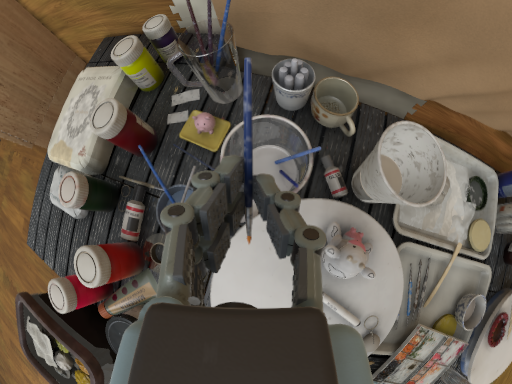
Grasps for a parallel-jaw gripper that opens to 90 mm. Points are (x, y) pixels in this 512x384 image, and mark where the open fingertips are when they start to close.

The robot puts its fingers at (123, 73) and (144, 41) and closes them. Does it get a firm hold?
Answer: Yes

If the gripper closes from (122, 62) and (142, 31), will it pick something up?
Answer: No

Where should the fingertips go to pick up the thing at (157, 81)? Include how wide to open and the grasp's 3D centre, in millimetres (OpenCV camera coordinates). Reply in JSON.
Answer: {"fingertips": [[115, 71], [148, 42]], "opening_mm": 81, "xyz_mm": [-236, -257, 336]}

